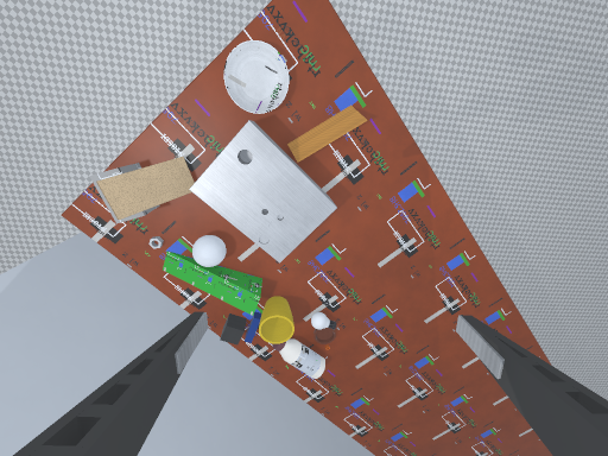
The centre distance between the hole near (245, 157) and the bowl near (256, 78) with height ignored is 10.8 centimeters.
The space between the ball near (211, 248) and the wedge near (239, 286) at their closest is 1.2 centimeters.
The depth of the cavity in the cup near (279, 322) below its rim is 6.7 centimeters.
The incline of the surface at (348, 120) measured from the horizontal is 61 degrees.
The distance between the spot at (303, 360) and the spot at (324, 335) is 7.1 centimeters.
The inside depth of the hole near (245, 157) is 2.5 centimeters.
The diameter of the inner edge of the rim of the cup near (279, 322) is 5.8 centimeters.
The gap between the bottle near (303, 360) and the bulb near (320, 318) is 5.2 centimeters.
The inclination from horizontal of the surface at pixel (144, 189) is 40 degrees.
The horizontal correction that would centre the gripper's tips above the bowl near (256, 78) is 15.3 centimeters.
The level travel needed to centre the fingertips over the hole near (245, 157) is 8.0 centimeters.
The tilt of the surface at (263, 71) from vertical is 89 degrees.
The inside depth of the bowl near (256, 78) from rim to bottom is 1.9 centimeters.
